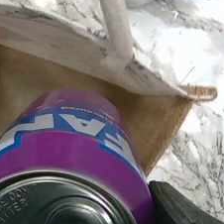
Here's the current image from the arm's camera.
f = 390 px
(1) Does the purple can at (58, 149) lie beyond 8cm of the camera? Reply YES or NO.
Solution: YES
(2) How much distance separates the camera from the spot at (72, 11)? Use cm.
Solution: 33.9cm
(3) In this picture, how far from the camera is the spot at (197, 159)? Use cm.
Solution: 35.8cm
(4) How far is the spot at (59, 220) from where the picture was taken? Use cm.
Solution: 10.6cm
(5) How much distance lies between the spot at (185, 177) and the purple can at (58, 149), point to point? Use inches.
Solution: 10.3in
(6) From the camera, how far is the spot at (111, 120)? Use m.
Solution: 0.162m
